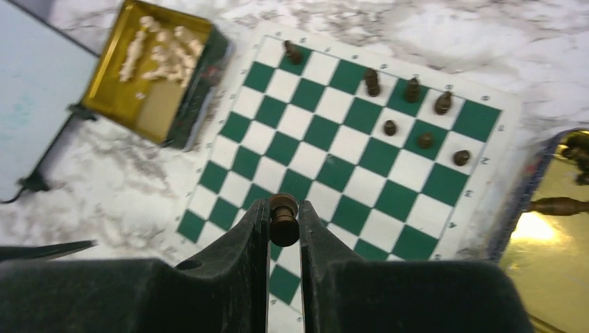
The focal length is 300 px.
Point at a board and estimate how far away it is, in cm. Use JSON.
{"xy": [295, 139], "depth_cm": 37.6}
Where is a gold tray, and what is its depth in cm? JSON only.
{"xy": [146, 114], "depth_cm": 45.3}
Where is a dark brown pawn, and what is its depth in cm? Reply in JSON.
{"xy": [293, 55], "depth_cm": 36.6}
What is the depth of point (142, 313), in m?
0.03
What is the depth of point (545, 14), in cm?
30.5
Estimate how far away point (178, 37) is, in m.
0.41
